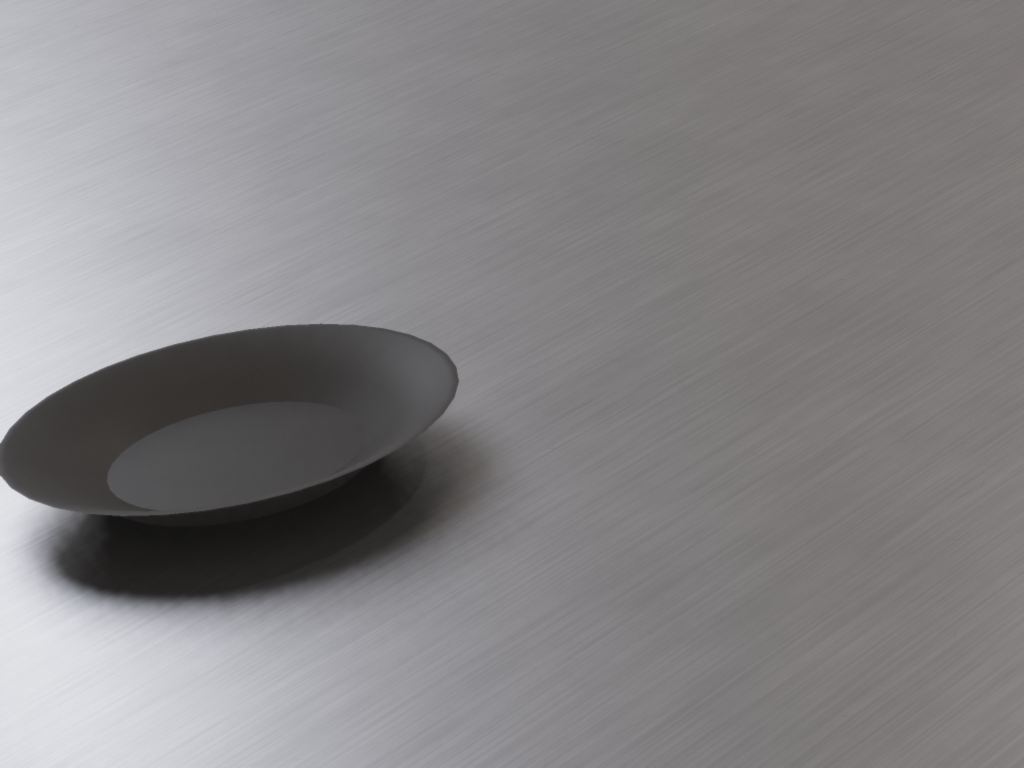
<question>Between the point at column 90, row 398 and the point at column 351, row 245, which is further from where the shot was taken?</question>
<answer>The point at column 351, row 245, it's more distant.</answer>
<question>I'm wondering how far the point at column 86, row 280 is from the point at column 357, row 392.</question>
<answer>22.8cm or so.</answer>
<question>the depth at the plate at column 228, row 423?</question>
<answer>Roughly 105.0cm from the viewpoint.</answer>
<question>Distance between the point at column 351, row 245 and the plate at column 228, row 423 please</question>
<answer>About 19.2cm, straight-line.</answer>
